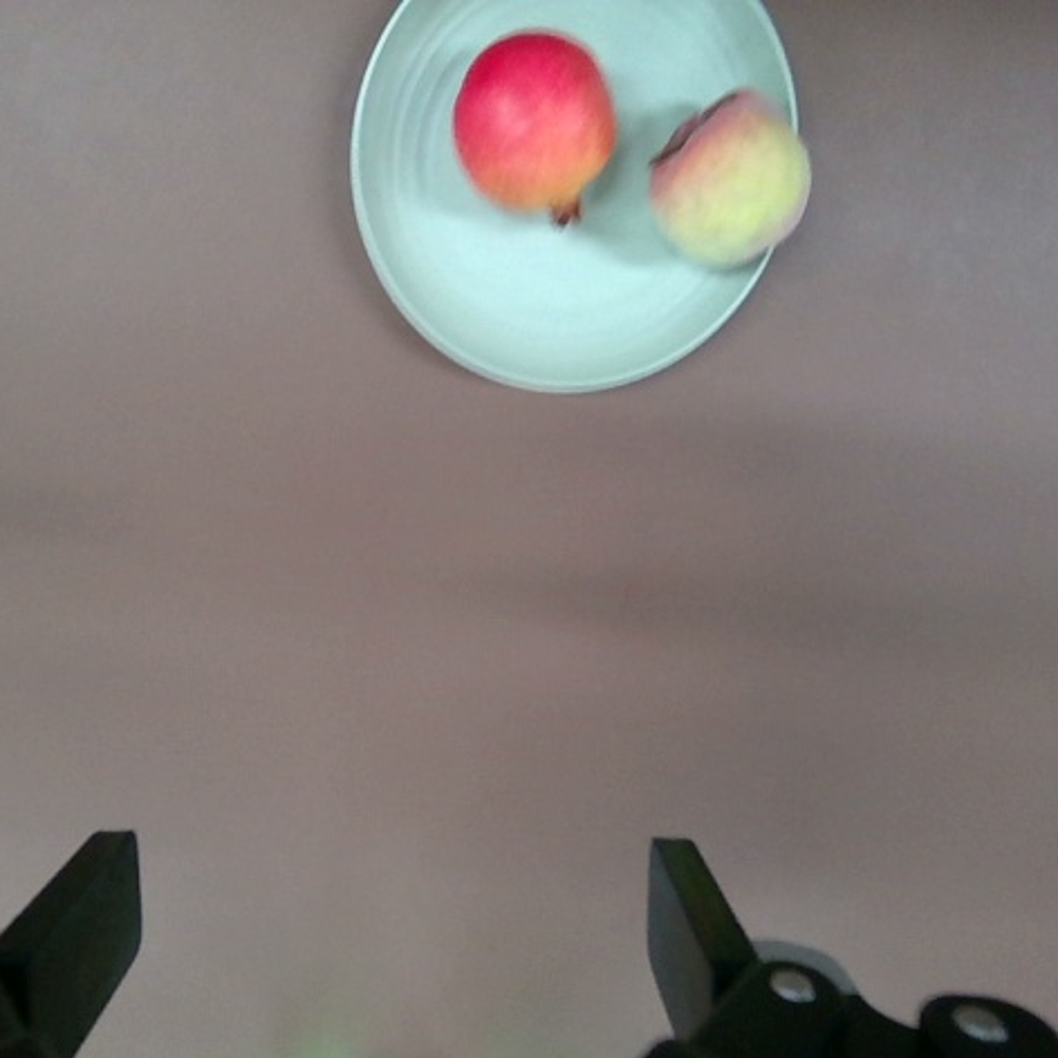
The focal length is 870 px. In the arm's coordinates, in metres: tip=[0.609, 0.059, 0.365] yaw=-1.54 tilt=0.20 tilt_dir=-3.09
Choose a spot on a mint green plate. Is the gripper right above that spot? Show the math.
Mint green plate: pixel (583, 308)
Spot straight below the gripper: (430, 451)
Error right in the image ~ 0.087 m
Error up in the image ~ 0.080 m
Image right, in the arm's axes = (cos(yaw), sin(yaw)) = (cos(-1.54), sin(-1.54)) = (0.031, -1.000)
Image up, in the arm's axes = (-sin(yaw), cos(yaw)) = (1.000, 0.031)
Move = error right * image right + error up * image up = 0.087 * (0.031, -1.000) + 0.080 * (1.000, 0.031) = (0.083, -0.085) m
New position = tip + move = (0.609, 0.059) + (0.083, -0.085) = (0.692, -0.026) m
Length of the move = sqrt(0.083**2 + (-0.085)**2) = 0.119 m
Lined up (within 0.02 m)? 0.119 >= 0.02, so no
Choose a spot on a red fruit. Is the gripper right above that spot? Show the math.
Red fruit: pixel (534, 122)
Spot straight below the gripper: (430, 451)
Error right in the image ~ 0.052 m
Error up in the image ~ 0.166 m
Image right, in the arm's axes = (cos(yaw), sin(yaw)) = (cos(-1.54), sin(-1.54)) = (0.031, -1.000)
Image up, in the arm's axes = (-sin(yaw), cos(yaw)) = (1.000, 0.031)
Move = error right * image right + error up * image up = 0.052 * (0.031, -1.000) + 0.166 * (1.000, 0.031) = (0.168, -0.047) m
New position = tip + move = (0.609, 0.059) + (0.168, -0.047) = (0.777, 0.012) m
Length of the move = sqrt(0.168**2 + (-0.047)**2) = 0.174 m
Lined up (within 0.02 m)? 0.174 >= 0.02, so no
